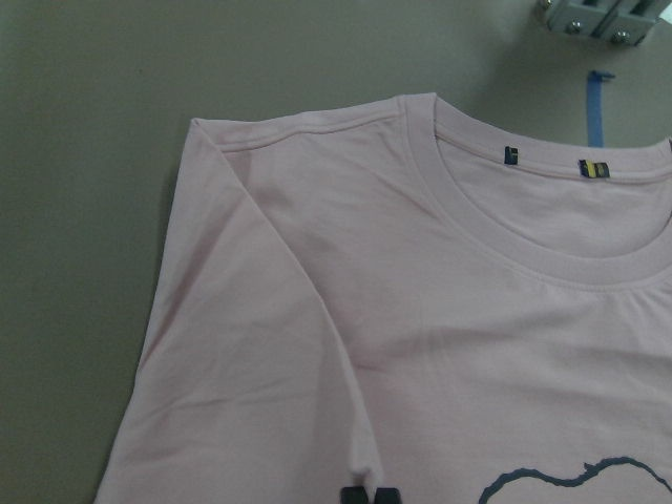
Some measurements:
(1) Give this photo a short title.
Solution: Pink shirt under the gripper
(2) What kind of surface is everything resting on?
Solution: A plain, flat grey-green surface
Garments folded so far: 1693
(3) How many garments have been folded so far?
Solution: So far, 1693 garments have been folded.
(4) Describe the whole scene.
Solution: A pale pink shirt with a round neckline lies spread out on a plain surface, with its sleeve lying folded over the body. Part of a dark wavy line shows on the front, and small dark and yellow marks are at the back of the neck. A strip of blue tape and part of a metal fixture are near the top right, and dark gripper tips show at the bottom edge.
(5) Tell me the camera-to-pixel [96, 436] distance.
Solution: 215 mm.
